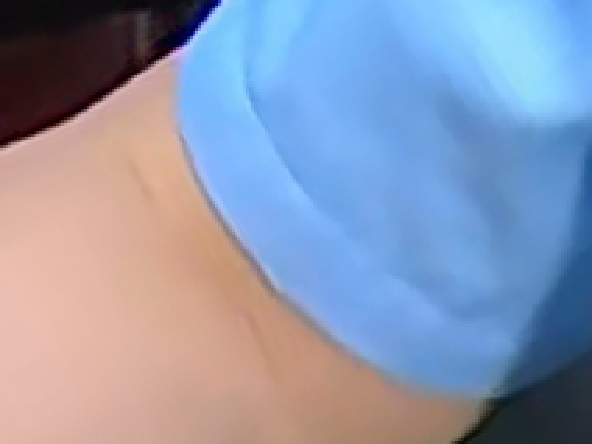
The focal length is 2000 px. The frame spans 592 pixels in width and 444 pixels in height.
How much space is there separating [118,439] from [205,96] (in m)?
0.063

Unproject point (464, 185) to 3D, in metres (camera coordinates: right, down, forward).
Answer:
(0.027, -0.006, 0.320)

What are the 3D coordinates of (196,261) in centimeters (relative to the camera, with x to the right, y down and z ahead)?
(-1.7, 0.7, 34.8)

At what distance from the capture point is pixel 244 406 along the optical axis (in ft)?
1.122

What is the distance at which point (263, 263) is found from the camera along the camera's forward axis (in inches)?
13.80

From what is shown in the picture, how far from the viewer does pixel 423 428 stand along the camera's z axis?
0.370 meters

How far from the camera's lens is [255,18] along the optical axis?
13.81 inches

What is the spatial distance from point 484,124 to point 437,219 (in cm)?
2.1

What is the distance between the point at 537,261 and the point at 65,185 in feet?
0.292

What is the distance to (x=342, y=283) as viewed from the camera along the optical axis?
0.344 m

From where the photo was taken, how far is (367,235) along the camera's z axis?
1.100 feet

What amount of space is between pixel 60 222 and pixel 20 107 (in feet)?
1.846

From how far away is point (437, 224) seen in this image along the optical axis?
0.328 m

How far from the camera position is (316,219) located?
0.338 m

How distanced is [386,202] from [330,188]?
0.40 inches

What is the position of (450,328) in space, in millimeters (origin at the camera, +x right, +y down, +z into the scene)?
(26, 18, 340)

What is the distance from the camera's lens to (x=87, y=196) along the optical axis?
35.8cm
